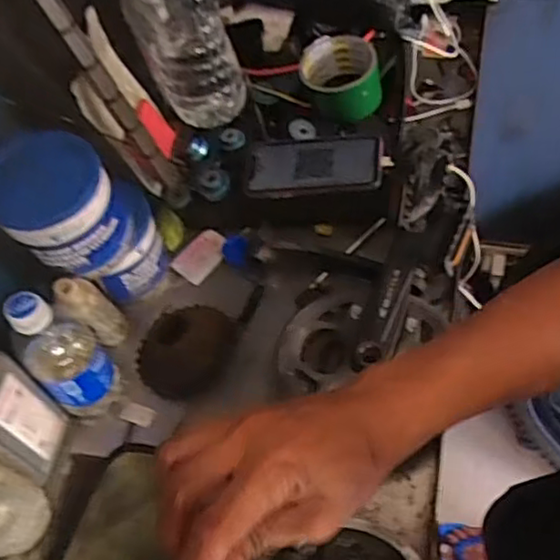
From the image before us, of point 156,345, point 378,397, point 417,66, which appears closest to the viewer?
point 378,397

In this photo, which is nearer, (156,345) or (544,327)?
(544,327)

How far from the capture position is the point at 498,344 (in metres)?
0.373

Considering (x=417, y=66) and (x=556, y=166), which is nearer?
(x=417, y=66)

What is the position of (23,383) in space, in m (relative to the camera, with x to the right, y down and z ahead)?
(-0.221, 0.094, 0.586)

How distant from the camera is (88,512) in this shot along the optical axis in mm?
601

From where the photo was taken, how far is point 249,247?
0.710m

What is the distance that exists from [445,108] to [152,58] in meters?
0.355

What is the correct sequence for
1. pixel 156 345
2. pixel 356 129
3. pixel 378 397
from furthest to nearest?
pixel 356 129 > pixel 156 345 > pixel 378 397

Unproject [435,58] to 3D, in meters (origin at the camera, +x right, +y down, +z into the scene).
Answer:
(0.212, -0.290, 0.881)

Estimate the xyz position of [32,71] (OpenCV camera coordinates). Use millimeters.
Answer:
(-207, -173, 613)

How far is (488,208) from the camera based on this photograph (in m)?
1.270

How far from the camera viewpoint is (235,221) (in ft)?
2.517

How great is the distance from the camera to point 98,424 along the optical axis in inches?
26.19

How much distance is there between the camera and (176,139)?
30.64 inches

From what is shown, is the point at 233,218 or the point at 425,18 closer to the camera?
the point at 233,218

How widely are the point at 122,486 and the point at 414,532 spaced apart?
0.282m

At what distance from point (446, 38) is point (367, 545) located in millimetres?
693

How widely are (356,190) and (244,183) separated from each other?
0.413ft

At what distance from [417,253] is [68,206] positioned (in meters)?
0.344

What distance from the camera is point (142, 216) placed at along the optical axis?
0.697 m

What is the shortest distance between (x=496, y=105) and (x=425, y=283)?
556 millimetres

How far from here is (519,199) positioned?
1238 millimetres
